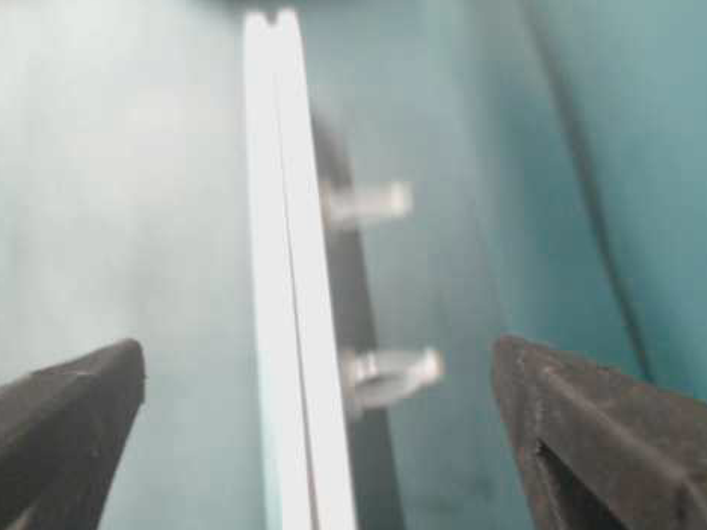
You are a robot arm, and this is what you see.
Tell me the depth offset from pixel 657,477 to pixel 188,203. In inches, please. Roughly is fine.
18 inches

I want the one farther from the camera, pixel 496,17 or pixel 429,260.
Pixel 496,17

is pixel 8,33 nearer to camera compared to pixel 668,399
No

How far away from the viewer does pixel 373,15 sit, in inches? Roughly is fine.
25 inches

